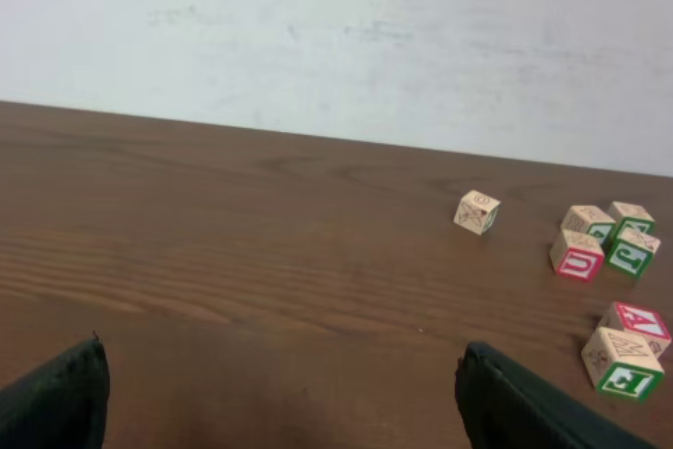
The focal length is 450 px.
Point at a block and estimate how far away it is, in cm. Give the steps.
Pixel: (625, 370)
Edges: (614, 396), (630, 334)
Span in pixels = √((630 - 614)² + (396 - 334)²) = 64 px
Actual span ≈ 4.2 cm
Distance from the camera = focal length × actual span / span in pixels = 450 × 4.2 / 64 = 29.5 cm
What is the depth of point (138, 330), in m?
0.307
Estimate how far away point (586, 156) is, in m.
0.605
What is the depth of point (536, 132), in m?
0.593
